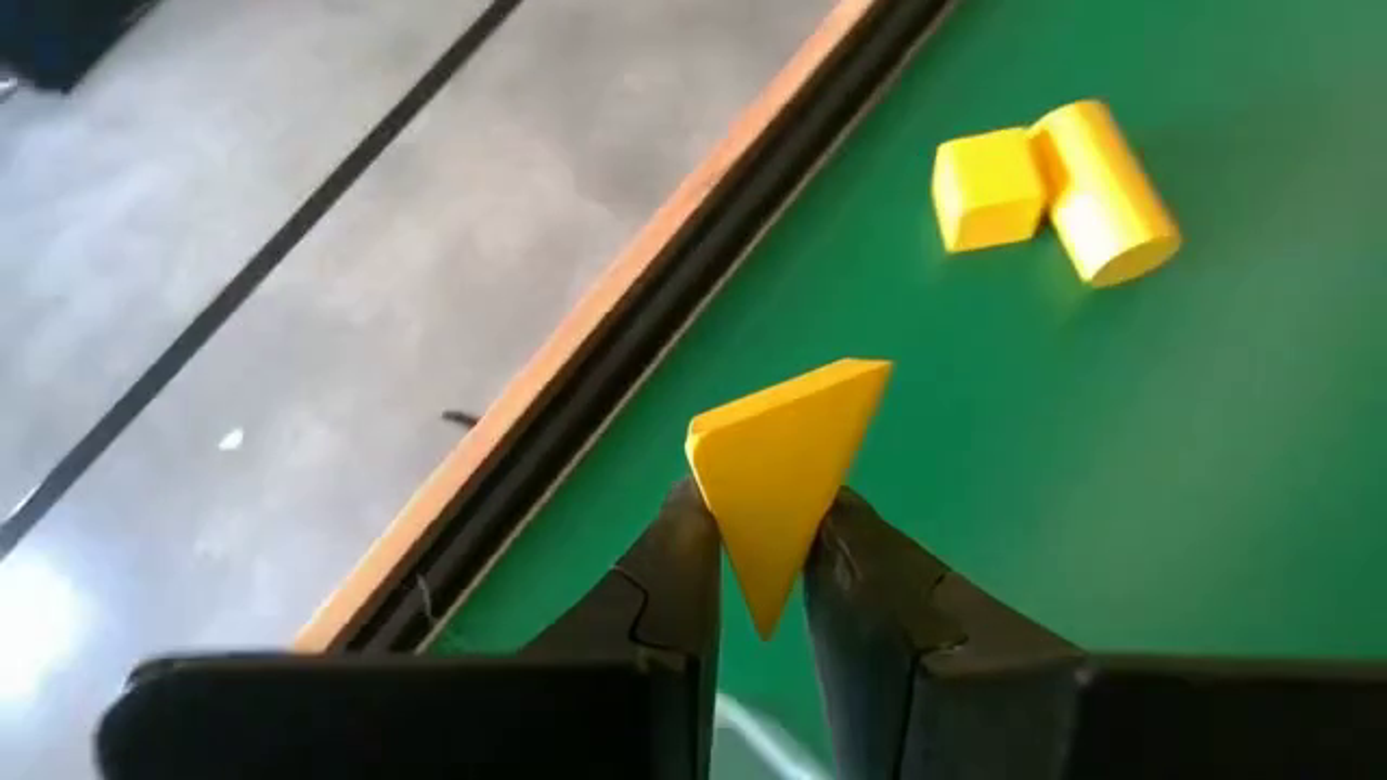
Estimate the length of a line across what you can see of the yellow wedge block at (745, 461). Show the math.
Real size ≈ 2.1 cm
Endpoints: (688, 435), (831, 502)
Size in the image = √((831 − 688)² + (502 − 435)²) = 158 px
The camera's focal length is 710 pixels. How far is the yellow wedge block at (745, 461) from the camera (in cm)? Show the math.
Distance from the camera = focal length × real size / size in the image = 710 × 2.1 / 158 = 9.4 cm
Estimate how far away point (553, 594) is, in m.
0.257
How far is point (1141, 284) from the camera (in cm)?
24.7
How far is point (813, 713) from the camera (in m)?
0.224
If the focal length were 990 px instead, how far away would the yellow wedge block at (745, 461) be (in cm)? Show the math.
Distance from the camera = focal length × real size / size in the image = 990 × 2.1 / 158 = 13.2 cm
